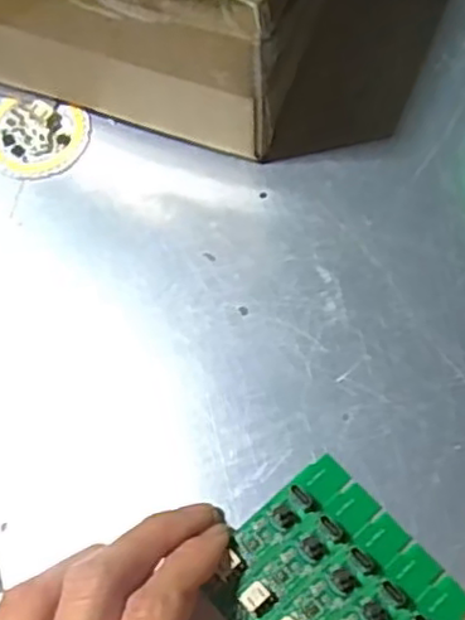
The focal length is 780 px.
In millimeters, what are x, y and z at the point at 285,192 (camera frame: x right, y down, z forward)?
(21, -47, 312)

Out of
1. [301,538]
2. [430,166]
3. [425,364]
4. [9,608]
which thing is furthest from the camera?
[430,166]

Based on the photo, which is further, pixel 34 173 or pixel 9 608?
pixel 34 173

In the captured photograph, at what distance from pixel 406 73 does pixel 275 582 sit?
0.700 ft

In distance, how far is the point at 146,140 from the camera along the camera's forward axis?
0.327 meters

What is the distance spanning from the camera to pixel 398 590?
0.804 ft

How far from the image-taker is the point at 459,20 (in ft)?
1.115

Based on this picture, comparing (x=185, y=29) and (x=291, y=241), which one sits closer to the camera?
(x=185, y=29)

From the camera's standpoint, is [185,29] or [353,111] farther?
[353,111]

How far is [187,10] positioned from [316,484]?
0.535 ft

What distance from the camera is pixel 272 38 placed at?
26.2 cm

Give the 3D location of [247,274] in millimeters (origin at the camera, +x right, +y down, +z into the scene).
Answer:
(6, -14, 300)

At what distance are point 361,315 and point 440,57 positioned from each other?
124mm

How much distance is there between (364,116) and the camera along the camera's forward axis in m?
0.324

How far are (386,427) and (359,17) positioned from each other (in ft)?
0.600

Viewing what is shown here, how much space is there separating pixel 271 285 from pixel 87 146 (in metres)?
0.100

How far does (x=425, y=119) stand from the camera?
32.2 cm

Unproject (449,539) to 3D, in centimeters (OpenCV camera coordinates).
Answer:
(7.3, 7.7, 25.5)

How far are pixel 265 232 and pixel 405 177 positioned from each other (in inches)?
2.38

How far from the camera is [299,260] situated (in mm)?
299

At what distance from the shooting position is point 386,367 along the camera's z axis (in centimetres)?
28.1

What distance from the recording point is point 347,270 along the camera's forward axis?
29.7cm

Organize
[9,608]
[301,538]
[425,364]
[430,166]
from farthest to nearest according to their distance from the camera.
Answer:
[430,166] → [425,364] → [301,538] → [9,608]
